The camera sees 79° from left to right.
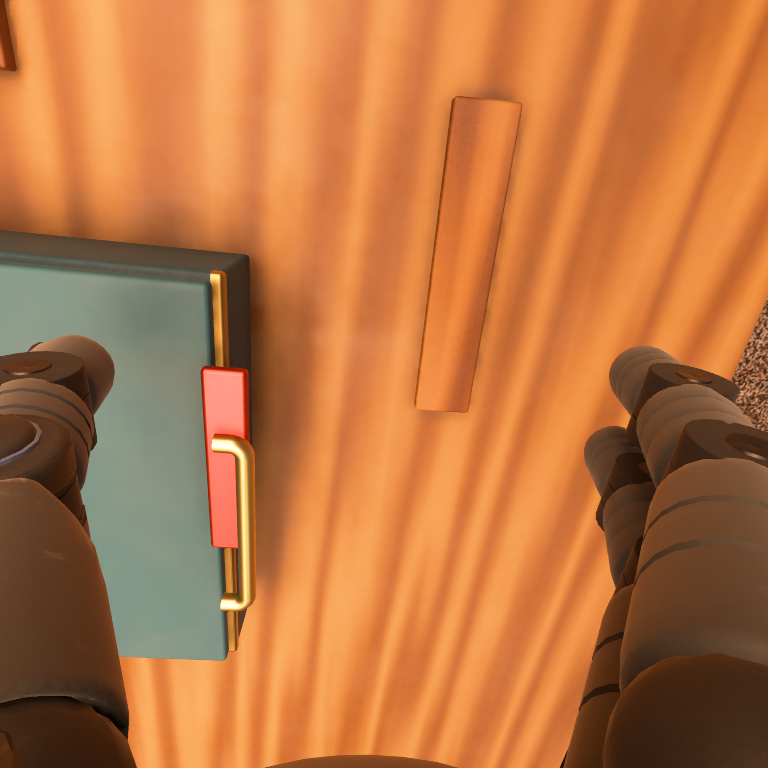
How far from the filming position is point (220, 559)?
230 mm

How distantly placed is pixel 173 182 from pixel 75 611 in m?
0.203

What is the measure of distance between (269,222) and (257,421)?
0.109 metres

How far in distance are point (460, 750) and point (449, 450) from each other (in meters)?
0.306

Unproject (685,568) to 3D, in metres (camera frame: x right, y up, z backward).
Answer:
(0.038, -0.024, -0.059)

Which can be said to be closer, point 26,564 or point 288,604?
point 26,564

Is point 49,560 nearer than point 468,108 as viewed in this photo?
Yes

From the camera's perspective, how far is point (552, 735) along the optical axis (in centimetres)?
39.5

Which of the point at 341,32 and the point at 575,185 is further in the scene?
the point at 575,185

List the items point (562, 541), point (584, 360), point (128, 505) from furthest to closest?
point (562, 541)
point (584, 360)
point (128, 505)

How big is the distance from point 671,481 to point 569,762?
0.158 ft

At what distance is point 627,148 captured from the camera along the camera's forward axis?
212 millimetres

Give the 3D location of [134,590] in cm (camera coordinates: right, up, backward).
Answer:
(-12.8, -10.6, -23.6)

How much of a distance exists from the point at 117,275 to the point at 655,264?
0.808 ft

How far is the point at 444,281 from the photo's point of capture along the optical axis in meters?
0.226

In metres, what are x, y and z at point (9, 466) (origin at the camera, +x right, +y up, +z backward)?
(-0.064, -0.014, -0.079)

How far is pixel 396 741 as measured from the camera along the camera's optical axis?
1.285ft

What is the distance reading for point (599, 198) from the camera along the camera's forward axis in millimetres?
220

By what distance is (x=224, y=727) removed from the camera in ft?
1.236

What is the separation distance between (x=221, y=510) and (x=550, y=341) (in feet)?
0.609

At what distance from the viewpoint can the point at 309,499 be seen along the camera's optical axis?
0.287 metres

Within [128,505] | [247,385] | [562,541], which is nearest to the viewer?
[247,385]

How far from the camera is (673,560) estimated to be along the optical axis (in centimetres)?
6.2
